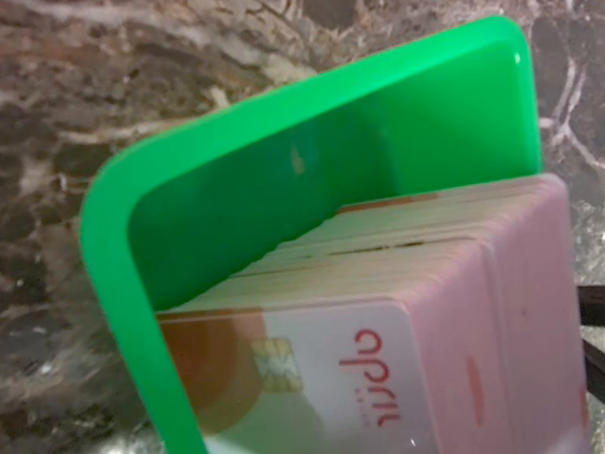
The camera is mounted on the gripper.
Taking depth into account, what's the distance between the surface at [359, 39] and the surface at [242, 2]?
3.4 cm
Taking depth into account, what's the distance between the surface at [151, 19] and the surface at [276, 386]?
7.2 cm
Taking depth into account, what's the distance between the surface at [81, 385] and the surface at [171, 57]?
6.5 cm
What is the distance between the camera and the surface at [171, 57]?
10.7 cm
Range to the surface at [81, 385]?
10.4 cm
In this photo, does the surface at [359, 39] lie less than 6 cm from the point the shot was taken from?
no
